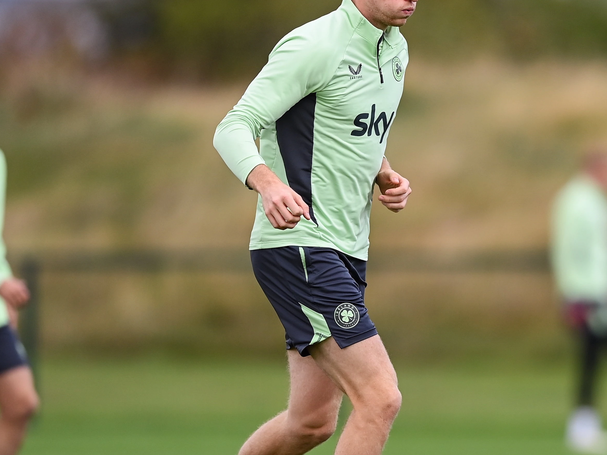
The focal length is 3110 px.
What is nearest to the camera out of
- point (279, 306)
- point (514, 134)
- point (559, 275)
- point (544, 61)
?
point (279, 306)

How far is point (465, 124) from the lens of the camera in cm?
6284

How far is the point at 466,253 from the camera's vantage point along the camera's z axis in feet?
177

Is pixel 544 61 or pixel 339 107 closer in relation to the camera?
pixel 339 107

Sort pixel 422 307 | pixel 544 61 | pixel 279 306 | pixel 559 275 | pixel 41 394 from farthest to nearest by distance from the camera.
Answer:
1. pixel 544 61
2. pixel 422 307
3. pixel 41 394
4. pixel 559 275
5. pixel 279 306

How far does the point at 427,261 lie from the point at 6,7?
113 ft

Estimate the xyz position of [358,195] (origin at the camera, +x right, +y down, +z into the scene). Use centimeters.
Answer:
(21, -13, 1202)

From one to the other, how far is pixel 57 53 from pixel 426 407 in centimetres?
3829

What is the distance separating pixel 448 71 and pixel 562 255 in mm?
36310

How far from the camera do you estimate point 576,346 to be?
1864 inches

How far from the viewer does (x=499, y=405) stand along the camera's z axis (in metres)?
39.7

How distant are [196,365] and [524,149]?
14.2 meters

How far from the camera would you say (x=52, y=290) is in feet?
170

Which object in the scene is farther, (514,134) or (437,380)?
(514,134)

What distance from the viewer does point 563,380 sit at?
44507 mm

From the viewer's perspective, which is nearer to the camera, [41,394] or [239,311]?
[41,394]

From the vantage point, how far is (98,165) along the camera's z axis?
203 feet

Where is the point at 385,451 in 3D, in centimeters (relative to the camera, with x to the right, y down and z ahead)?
(79, 217, 3002)

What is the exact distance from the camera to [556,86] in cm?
6549

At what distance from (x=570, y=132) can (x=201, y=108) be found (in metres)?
8.25

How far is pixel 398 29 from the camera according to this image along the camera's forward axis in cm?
1190

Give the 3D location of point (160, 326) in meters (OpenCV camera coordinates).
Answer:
(-2.34, 1.63, 51.14)

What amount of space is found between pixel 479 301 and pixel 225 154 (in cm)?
3908
